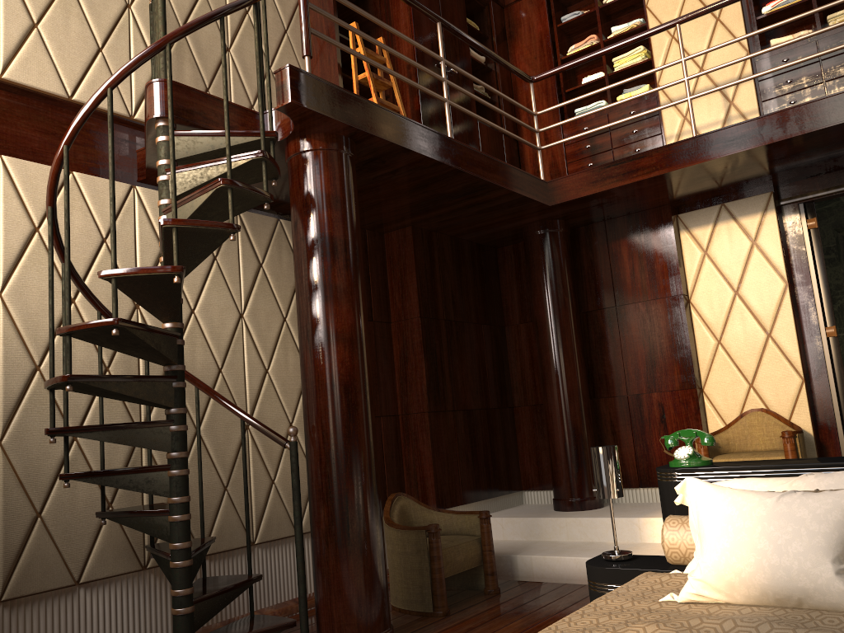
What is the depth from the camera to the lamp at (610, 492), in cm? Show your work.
Edges: (603, 445), (619, 561)
Real span parallel to the image plane ≈ 41.4 cm
Span in pixels = √((619 − 603)² + (561 − 445)²) = 117 px
Focal length ≈ 730 px
Depth = focal length × real span ÷ span in pixels = 730 × 41.4 ÷ 117 = 258.3 cm
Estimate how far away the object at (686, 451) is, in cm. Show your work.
Edges: (661, 442), (715, 442)
Real span parallel to the image plane ≈ 19.9 cm
Span in pixels = 715 − 661 = 54 px
Depth = focal length × real span ÷ span in pixels = 730 × 19.9 ÷ 54 = 269.0 cm
